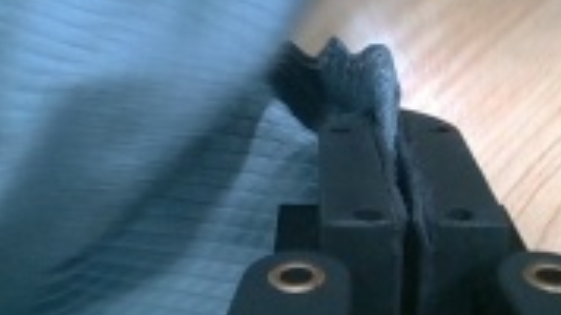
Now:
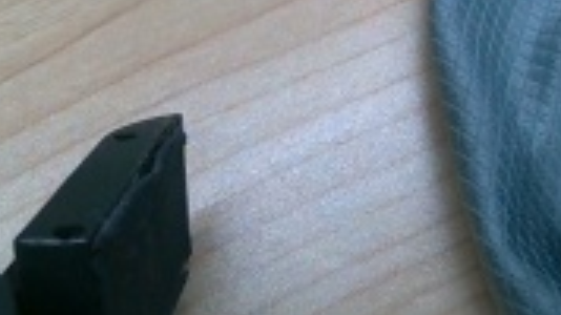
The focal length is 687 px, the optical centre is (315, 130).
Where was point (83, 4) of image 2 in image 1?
out of view
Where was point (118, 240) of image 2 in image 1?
on the gripper
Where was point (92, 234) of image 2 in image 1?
on the gripper
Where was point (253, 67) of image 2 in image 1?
out of view
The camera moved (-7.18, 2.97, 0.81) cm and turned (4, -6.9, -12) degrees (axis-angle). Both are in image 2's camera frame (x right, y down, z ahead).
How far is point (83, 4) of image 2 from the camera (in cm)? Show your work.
Match in image 1: out of view, so can't triangulate
Estimated depth: about 13.2 cm
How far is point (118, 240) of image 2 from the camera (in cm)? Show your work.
Match in image 1: it moves with the camera, so can't triangulate
Estimated depth: about 6.9 cm
